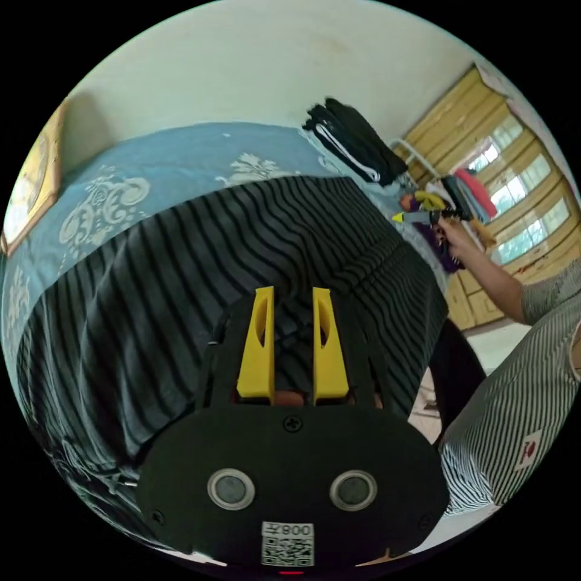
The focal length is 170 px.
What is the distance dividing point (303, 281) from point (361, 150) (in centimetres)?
62.5

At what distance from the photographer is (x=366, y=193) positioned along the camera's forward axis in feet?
1.839

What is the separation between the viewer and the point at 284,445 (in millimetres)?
41

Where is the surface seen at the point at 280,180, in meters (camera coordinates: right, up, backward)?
(-0.027, 0.285, -0.365)

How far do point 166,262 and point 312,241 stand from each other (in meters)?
0.260

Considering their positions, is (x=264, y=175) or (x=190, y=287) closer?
(x=190, y=287)

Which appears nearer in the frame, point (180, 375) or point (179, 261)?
point (180, 375)

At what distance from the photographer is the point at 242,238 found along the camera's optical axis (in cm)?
27.0

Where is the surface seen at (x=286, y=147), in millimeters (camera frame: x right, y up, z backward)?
(-18, 548, -489)

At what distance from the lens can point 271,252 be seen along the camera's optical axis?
27.8 cm

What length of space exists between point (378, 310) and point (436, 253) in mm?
700

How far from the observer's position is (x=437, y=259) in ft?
2.126

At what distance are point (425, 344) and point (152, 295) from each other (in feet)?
1.877

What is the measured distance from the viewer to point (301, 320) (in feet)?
0.841

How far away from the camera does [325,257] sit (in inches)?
12.91

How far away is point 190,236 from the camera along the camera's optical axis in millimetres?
229

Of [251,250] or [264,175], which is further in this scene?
[264,175]

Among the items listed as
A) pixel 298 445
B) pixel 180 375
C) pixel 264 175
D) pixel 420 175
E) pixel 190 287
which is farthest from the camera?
pixel 420 175

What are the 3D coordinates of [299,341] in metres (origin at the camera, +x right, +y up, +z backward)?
(0.012, -0.066, -0.240)

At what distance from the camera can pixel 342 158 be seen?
54.0 centimetres

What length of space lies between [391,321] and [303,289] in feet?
0.717

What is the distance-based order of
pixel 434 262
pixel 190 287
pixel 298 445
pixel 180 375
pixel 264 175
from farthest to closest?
pixel 434 262 → pixel 264 175 → pixel 190 287 → pixel 180 375 → pixel 298 445

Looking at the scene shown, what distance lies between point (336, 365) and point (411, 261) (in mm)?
560
